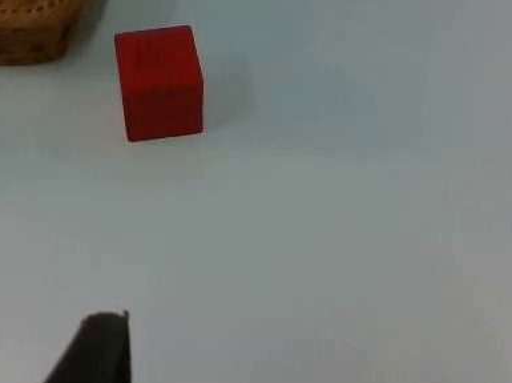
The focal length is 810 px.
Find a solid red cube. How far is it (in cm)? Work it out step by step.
Pixel: (160, 72)
Endpoints: (154, 29), (168, 136)
Size in the image = √((168 - 154)² + (136 - 29)²) = 108 px
Actual size ≈ 6.7 cm
Depth = focal length · actual size / size in the image = 810 · 6.7 / 108 = 50.2 cm
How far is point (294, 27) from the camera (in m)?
0.57
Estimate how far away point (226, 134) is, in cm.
50.6
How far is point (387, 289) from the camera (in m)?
0.43
